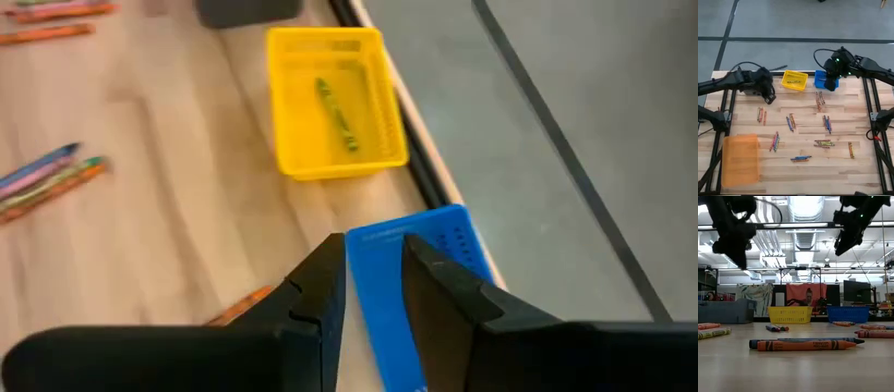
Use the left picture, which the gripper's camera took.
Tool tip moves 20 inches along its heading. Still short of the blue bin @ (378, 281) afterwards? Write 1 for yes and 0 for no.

0

